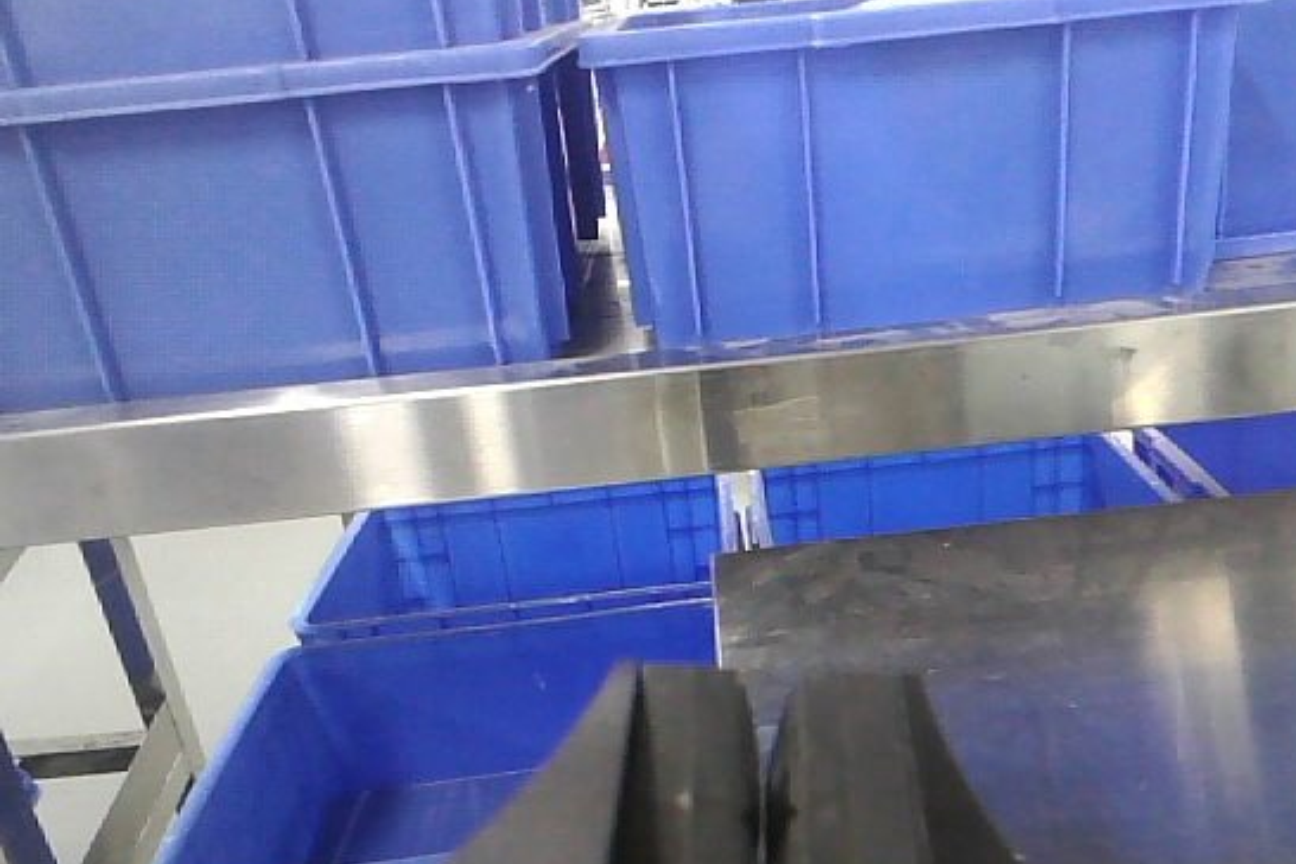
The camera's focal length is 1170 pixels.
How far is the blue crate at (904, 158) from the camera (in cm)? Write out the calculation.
True span ~ 32.7 cm
Edge pixels: (616, 183), (1226, 132)
Span in pixels = sqrt((1226 - 616)**2 + (183 - 132)**2) = 612 px
Distance from the camera = focal length * true span / span in pixels = 1170 * 32.7 / 612 = 62.5 cm
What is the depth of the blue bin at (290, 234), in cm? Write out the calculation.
True span ~ 16.5 cm
Edge pixels: (283, 63), (296, 380)
Span in pixels = sqrt((296 - 283)**2 + (380 - 63)**2) = 317 px
Distance from the camera = focal length * true span / span in pixels = 1170 * 16.5 / 317 = 60.9 cm
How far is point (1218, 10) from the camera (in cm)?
59.5
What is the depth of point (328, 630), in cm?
113.4
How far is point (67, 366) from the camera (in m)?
0.629
